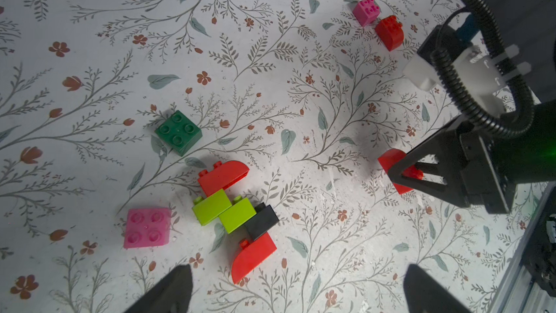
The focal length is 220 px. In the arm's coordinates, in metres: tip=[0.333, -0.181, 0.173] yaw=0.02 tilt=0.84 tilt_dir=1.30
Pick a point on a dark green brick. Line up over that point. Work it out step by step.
Dark green brick: at (179, 132)
Where the gripper would land: (255, 249)
Gap right in the picture ≈ -0.084 m
Gap up in the picture ≈ 0.107 m
Picture right, in the arm's axes = (cos(yaw), sin(yaw)) = (cos(0.02), sin(0.02)) = (1.000, 0.020)
Picture up, in the arm's axes = (-sin(yaw), cos(yaw)) = (-0.020, 1.000)
Move = gap right × picture right + gap up × picture up = -0.084 × (1.000, 0.020) + 0.107 × (-0.020, 1.000) = (-0.086, 0.105) m
Target = tip + move = (0.333, -0.181) + (-0.086, 0.105) = (0.247, -0.076) m
Length of the move = √((-0.086)² + 0.105²) = 0.136 m
Lined up before the move (within 0.02 m)? 0.136 ≥ 0.02, so no
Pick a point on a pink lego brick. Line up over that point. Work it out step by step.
Pink lego brick: at (149, 221)
Where the gripper would land: (255, 249)
Gap right in the picture ≈ -0.098 m
Gap up in the picture ≈ 0.024 m
Picture right, in the arm's axes = (cos(yaw), sin(yaw)) = (cos(0.02), sin(0.02)) = (1.000, 0.020)
Picture up, in the arm's axes = (-sin(yaw), cos(yaw)) = (-0.020, 1.000)
Move = gap right × picture right + gap up × picture up = -0.098 × (1.000, 0.020) + 0.024 × (-0.020, 1.000) = (-0.098, 0.022) m
Target = tip + move = (0.333, -0.181) + (-0.098, 0.022) = (0.235, -0.159) m
Length of the move = √((-0.098)² + 0.022²) = 0.100 m
Lined up before the move (within 0.02 m)? 0.100 ≥ 0.02, so no
